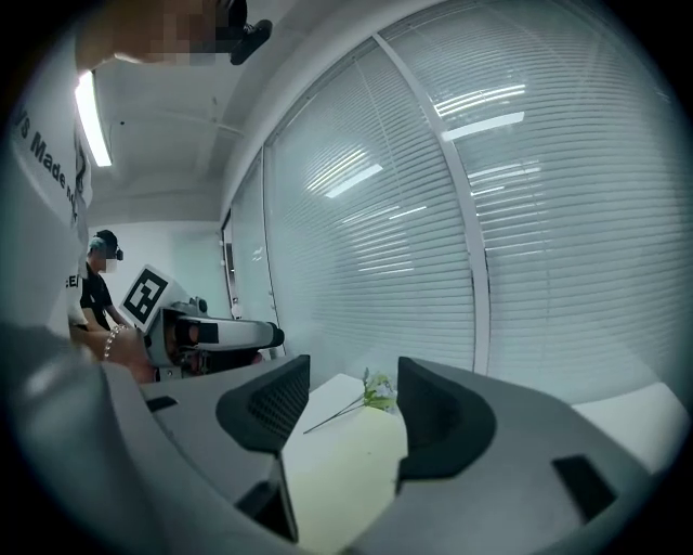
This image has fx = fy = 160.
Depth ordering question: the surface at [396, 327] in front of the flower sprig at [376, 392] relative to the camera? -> No
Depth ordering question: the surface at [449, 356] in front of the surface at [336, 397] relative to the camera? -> Yes
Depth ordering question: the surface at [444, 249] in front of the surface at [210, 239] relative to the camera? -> Yes
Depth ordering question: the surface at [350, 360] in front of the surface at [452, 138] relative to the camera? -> No
